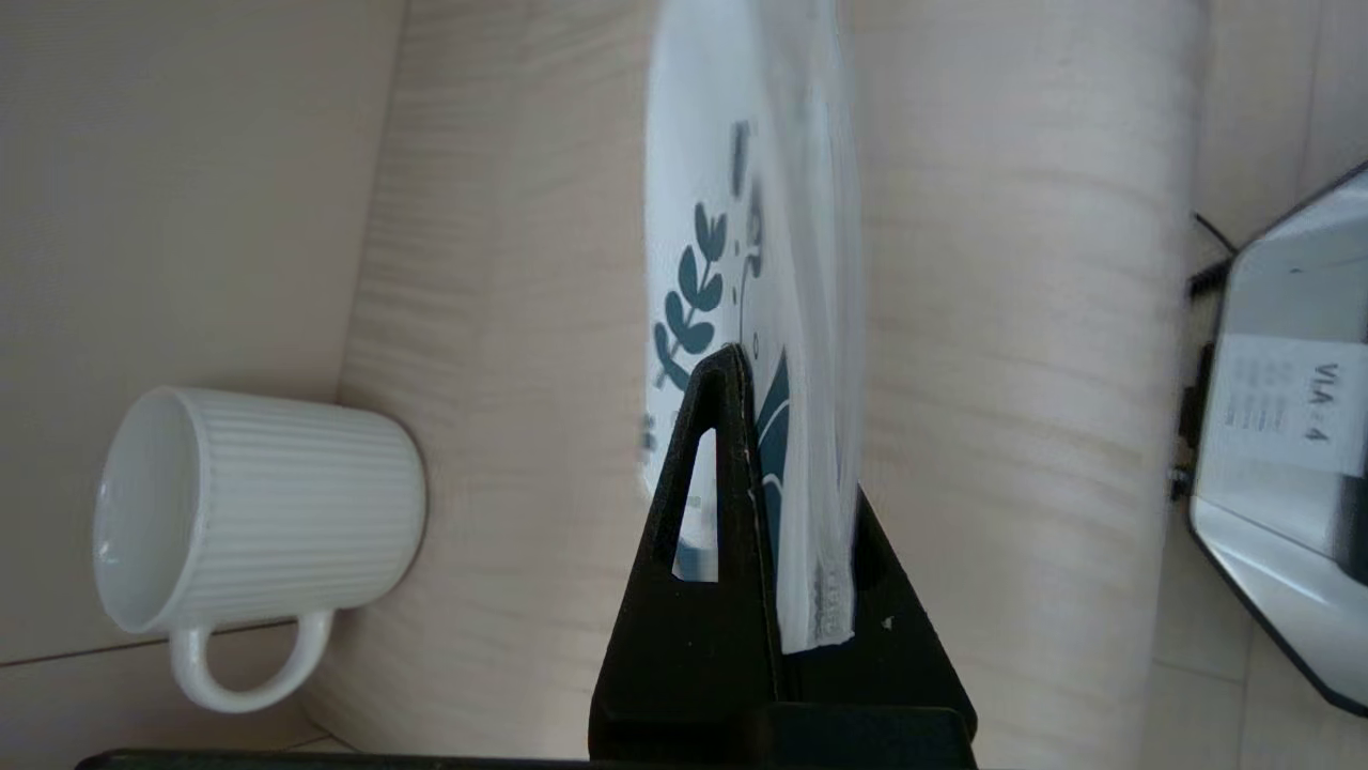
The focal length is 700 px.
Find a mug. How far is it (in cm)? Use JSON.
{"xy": [252, 514], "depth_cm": 25.0}
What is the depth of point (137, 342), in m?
0.30
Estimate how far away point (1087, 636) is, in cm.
18.4
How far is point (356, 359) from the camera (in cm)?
36.6
